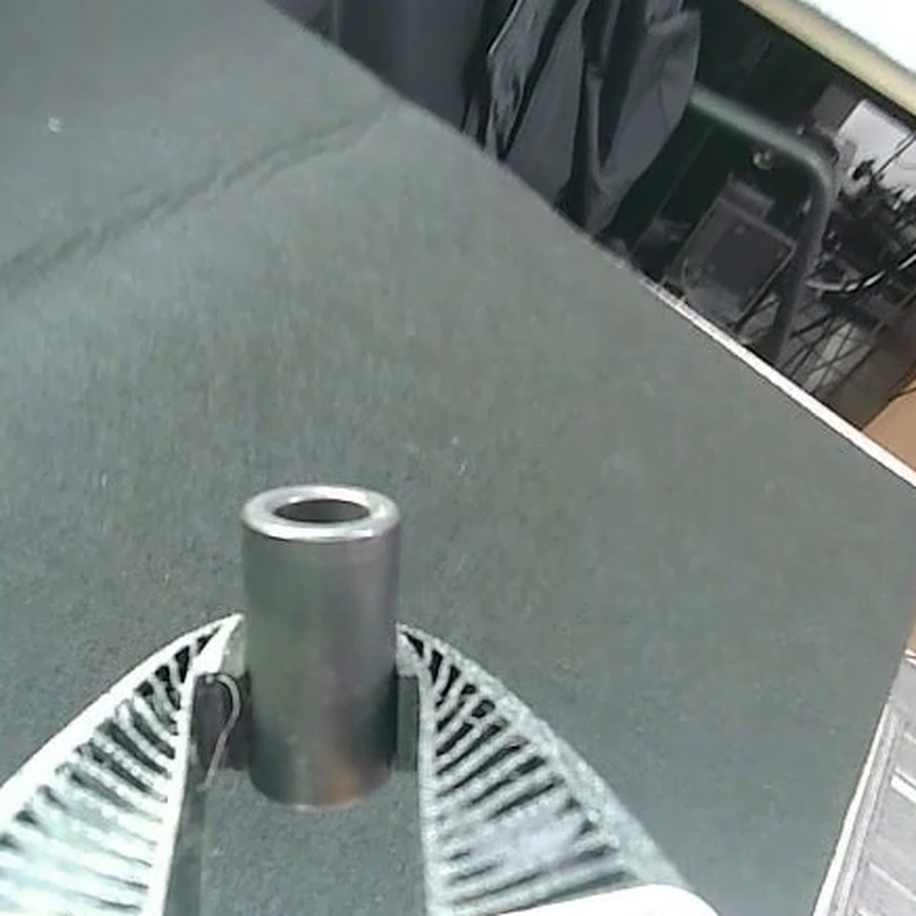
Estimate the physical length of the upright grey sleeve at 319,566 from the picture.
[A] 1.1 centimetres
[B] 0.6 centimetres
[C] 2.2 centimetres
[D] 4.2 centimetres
[D]

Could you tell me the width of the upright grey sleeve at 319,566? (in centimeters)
1.9 centimetres

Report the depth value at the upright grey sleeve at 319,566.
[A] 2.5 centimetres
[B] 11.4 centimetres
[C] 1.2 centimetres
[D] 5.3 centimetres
[B]

